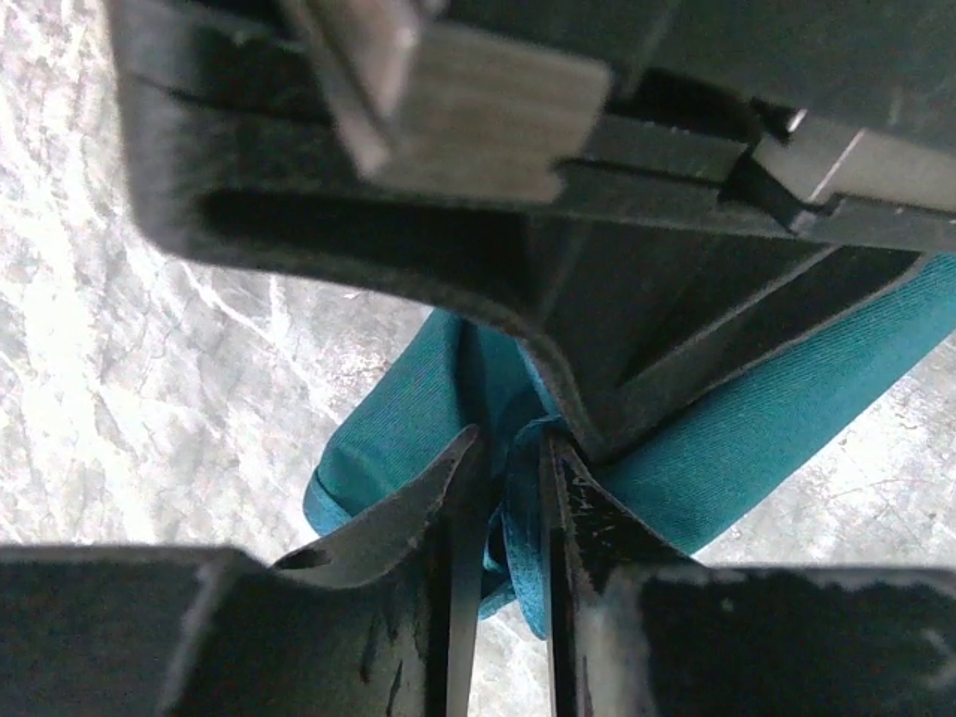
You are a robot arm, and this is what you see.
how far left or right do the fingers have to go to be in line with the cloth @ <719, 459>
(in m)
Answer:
0.041 right
